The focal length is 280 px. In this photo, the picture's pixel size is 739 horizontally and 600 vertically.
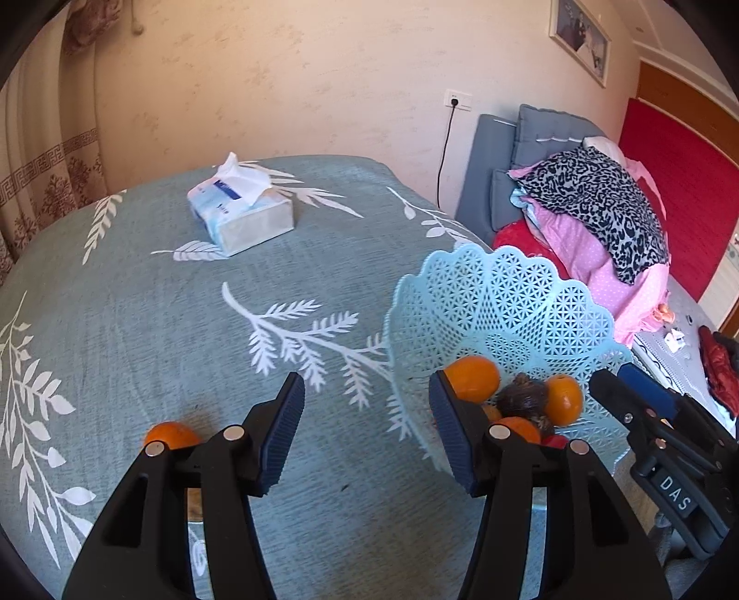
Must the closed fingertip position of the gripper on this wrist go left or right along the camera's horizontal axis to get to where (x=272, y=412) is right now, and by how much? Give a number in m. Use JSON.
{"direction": "left", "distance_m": 0.031}

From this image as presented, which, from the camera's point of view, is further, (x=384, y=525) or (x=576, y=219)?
(x=576, y=219)

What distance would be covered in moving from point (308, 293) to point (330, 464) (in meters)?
0.150

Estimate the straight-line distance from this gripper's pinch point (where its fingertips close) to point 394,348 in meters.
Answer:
0.043

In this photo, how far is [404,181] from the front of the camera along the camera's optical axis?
1280 mm

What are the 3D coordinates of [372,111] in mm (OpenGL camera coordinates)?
(27, 793, -973)

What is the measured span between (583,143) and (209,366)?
2.105 meters

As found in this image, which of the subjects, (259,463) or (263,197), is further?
(263,197)

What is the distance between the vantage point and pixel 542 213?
3.614 feet

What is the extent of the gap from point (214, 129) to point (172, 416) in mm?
1003

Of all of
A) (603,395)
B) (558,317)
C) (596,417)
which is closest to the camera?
(603,395)

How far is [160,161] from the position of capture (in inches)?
28.42

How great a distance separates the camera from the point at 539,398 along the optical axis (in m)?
0.159

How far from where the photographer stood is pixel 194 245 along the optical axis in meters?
0.281

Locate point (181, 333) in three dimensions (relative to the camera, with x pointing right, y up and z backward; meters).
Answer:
(-0.155, -0.024, -0.202)

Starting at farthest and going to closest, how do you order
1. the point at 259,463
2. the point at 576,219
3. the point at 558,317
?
1. the point at 576,219
2. the point at 558,317
3. the point at 259,463

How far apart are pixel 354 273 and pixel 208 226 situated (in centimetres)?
16.8

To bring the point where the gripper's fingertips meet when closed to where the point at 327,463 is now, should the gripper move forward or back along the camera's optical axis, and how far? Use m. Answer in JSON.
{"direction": "forward", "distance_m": 0.024}

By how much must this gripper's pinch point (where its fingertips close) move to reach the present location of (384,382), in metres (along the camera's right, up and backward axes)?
(0.014, -0.022, -0.071)

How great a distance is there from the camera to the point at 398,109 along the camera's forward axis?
1007mm

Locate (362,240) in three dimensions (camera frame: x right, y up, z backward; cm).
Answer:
(-0.4, 7.5, -32.2)

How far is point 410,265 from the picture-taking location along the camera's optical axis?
29.9 centimetres

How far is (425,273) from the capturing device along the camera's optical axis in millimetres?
216

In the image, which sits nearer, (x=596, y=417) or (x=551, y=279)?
(x=596, y=417)

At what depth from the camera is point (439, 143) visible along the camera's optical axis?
3.936 ft

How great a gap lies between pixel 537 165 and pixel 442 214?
4.018ft

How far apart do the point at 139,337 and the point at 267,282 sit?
0.134m
